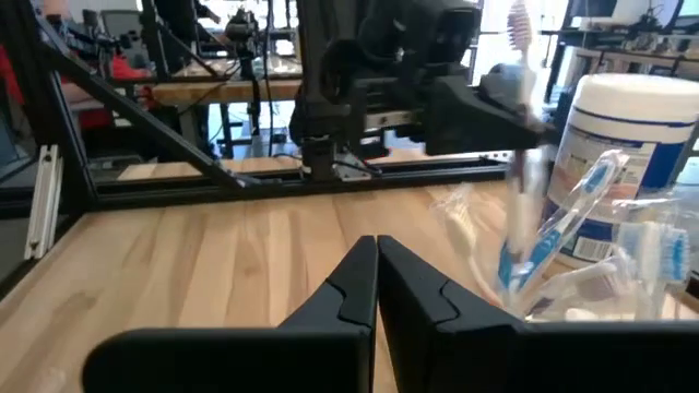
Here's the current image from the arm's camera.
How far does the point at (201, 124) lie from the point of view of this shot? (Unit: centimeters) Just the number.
155.5

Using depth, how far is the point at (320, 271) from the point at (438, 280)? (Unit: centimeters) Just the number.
34.7

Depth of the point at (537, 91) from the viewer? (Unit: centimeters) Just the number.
21.9

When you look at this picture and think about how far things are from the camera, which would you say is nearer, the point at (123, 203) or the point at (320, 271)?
point at (320, 271)

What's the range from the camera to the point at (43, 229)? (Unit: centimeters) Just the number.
44.2

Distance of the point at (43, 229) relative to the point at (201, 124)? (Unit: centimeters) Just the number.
119.3

